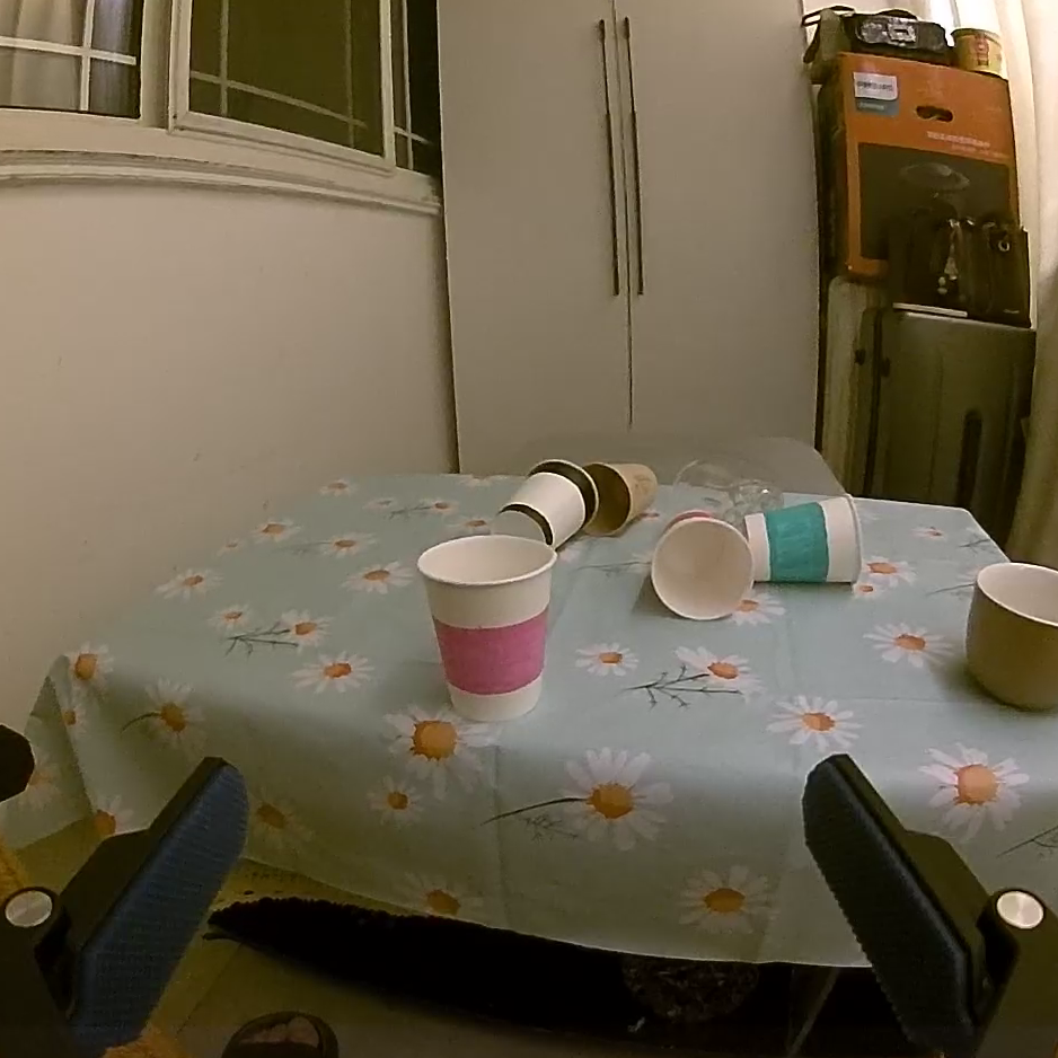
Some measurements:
Q1. Looking at this photo directly, which side of the picture is the beige mug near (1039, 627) on, left or right?
Options: right | left
A1. right

Q2. If the robot turned its wrist camera as little as possible so that the beige mug ended up dead centre, would it turn left or right?
Options: right | left
A2. right

